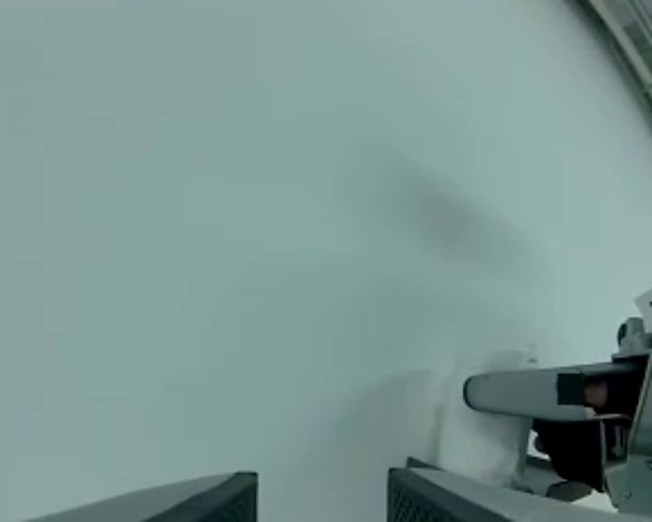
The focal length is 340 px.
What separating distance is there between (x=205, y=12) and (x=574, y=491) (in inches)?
20.23

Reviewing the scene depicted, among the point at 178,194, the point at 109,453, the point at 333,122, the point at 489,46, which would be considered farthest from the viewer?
the point at 489,46

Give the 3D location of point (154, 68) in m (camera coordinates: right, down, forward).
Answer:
(-0.127, -0.146, 0.225)

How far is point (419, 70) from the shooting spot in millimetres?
366

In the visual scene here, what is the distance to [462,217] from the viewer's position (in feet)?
1.137

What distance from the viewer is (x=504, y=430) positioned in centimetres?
21.9

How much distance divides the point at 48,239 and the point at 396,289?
0.845 feet

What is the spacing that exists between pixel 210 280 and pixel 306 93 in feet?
0.597

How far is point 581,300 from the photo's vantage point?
0.462m

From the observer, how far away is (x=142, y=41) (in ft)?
0.735

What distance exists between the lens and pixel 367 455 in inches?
9.53

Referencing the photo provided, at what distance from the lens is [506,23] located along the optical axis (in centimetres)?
54.8

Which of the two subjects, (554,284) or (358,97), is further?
(554,284)

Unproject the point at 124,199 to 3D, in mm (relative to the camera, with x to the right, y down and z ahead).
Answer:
(-129, -42, 201)

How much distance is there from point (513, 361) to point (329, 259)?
158 mm

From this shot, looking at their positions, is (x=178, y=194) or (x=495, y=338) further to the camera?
(x=495, y=338)

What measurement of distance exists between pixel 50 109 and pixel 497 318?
1.446ft

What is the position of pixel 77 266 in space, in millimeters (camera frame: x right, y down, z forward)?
(-150, 1, 180)

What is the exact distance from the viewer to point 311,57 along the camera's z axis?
29.5cm

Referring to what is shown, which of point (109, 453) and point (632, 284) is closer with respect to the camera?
point (109, 453)

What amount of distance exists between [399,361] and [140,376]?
19.7 centimetres

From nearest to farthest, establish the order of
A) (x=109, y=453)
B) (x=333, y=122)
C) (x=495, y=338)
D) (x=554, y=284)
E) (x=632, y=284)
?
(x=109, y=453) < (x=333, y=122) < (x=495, y=338) < (x=554, y=284) < (x=632, y=284)

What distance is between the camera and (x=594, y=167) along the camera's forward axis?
612 mm
